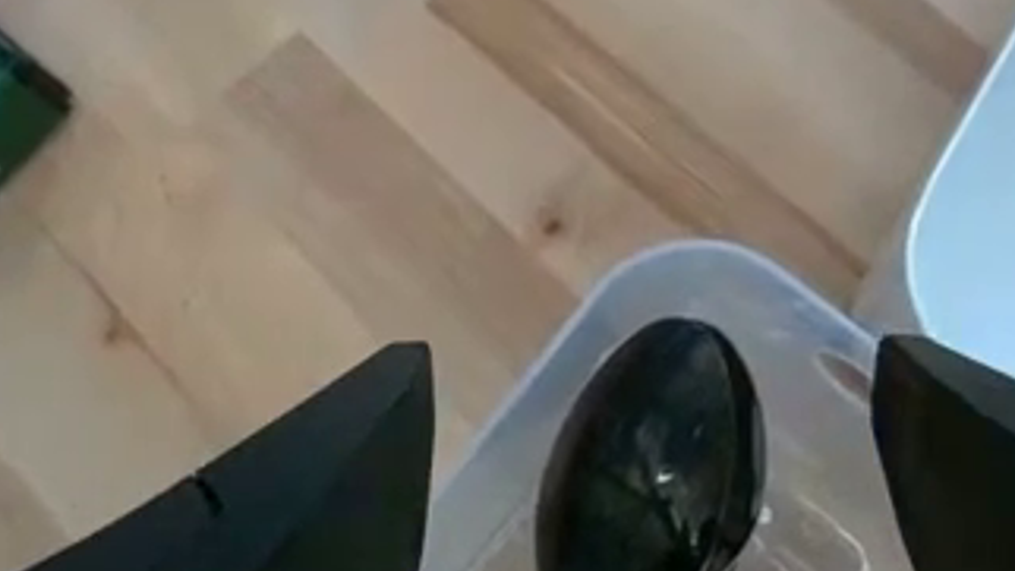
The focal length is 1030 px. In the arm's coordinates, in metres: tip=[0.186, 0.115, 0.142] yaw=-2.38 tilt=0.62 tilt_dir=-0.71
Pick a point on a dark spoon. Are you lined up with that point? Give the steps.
Dark spoon: pixel (657, 462)
Going straight down, the gripper lands at: (667, 440)
Offset right in the picture ≈ -0.001 m
Offset up in the picture ≈ -0.004 m
Picture right, in the arm's axes = (cos(yaw), sin(yaw)) = (cos(-2.38), sin(-2.38)) = (-0.724, -0.690)
Picture up, in the arm's axes = (-sin(yaw), cos(yaw)) = (0.690, -0.724)
Move = offset right × picture right + offset up × picture up = -0.001 × (-0.724, -0.690) + (-0.004) × (0.690, -0.724) = (-0.002, 0.004) m
New position = tip + move = (0.186, 0.115) + (-0.002, 0.004) = (0.184, 0.119) m
Length of the move = √((-0.002)² + 0.004²) = 0.004 m
Lined up (within 0.02 m)? 0.004 < 0.02, so yes
